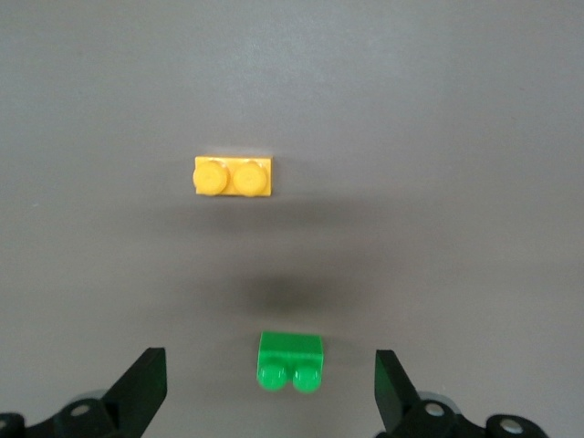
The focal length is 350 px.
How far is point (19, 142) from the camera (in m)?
0.316
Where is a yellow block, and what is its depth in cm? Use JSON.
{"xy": [233, 176], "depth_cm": 28.9}
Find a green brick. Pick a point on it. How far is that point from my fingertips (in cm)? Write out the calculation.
Where the fingertips would meet: at (272, 356), depth ~ 16.4 cm
Green brick: at (289, 361), depth ~ 33.4 cm
Ahead = object depth - fingertip depth = 33.4 - 16.4 = 17.0 cm
Right of the fingertips ~ 0.5 cm
Down from the fingertips ~ 6.9 cm
Straight-line distance = sqrt(ahead**2 + right**2 + down**2) = sqrt(17.0**2 + 0.5**2 + 6.9**2) = 18.4 cm
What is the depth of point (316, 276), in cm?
35.5
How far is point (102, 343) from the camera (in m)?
0.369
